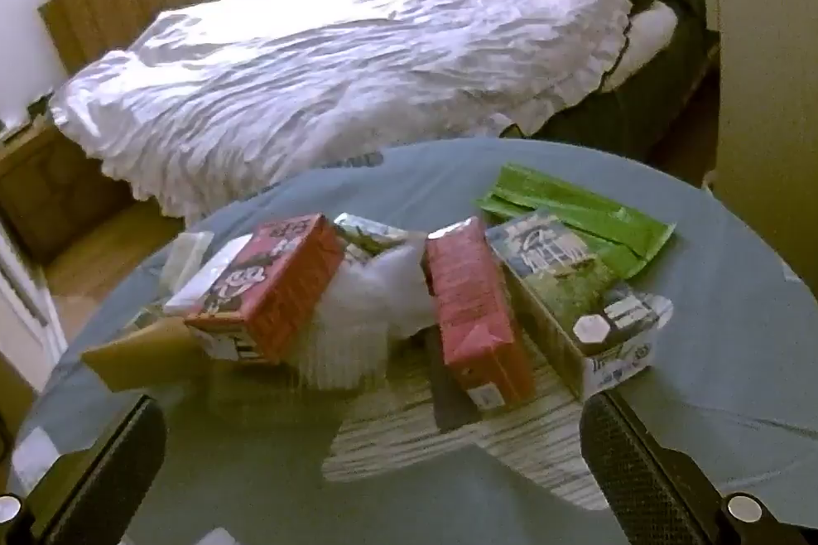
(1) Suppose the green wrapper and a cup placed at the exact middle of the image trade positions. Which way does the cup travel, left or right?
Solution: right
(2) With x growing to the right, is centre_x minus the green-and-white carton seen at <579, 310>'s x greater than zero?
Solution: no
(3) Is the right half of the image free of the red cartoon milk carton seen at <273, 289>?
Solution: yes
